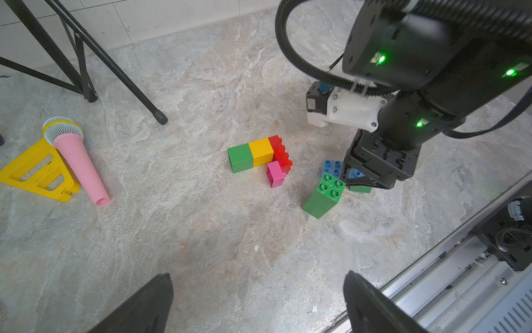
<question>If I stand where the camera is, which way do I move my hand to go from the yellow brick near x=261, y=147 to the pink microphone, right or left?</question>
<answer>left</answer>
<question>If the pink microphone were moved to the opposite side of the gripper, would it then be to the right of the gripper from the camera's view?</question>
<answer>yes</answer>
